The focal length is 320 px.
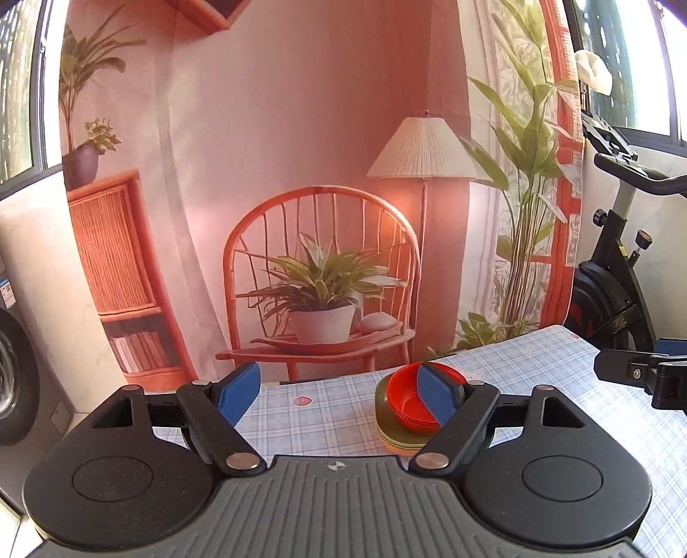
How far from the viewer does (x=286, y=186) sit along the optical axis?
0.557 m

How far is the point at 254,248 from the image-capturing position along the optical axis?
0.598m

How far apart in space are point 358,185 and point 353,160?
0.159 ft

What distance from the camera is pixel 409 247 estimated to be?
2.134 feet

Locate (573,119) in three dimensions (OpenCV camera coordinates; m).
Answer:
(0.606, -0.437, 0.566)

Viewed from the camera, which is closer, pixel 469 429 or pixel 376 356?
pixel 469 429

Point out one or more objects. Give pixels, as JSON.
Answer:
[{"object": "washing machine", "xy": [13, 386]}]

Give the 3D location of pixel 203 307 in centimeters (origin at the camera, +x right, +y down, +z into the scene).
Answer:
(-28.3, 3.7, 63.9)

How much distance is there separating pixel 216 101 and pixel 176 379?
623 mm

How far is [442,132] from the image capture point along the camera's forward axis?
0.551 meters

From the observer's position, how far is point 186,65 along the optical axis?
16.84 inches

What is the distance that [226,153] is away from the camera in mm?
514

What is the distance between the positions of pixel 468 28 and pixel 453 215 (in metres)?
0.428

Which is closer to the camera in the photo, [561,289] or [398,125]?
[398,125]

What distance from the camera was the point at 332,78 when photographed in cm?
48.4

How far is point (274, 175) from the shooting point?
54.6 cm

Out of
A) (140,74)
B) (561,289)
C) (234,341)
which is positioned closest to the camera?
(140,74)

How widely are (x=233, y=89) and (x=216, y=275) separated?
0.361 m
